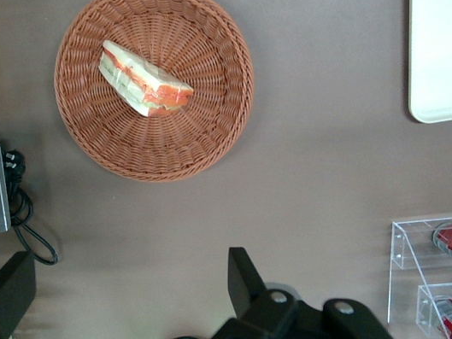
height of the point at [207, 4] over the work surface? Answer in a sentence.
Relative to the work surface, the height of the point at [207, 4] is 0.056 meters.
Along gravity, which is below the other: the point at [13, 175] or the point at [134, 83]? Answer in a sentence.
The one that's lower is the point at [13, 175].
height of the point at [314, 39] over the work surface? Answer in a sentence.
The point at [314, 39] is 0.000 meters above the work surface.
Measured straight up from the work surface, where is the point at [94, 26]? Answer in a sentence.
Relative to the work surface, the height of the point at [94, 26] is 0.035 meters.
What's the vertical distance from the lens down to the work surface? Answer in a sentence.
The lens's height over the work surface is 0.544 meters.
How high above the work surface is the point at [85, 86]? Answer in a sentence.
Measured up from the work surface, the point at [85, 86] is at 0.017 meters.
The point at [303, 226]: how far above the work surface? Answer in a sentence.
The point at [303, 226] is 0.000 meters above the work surface.
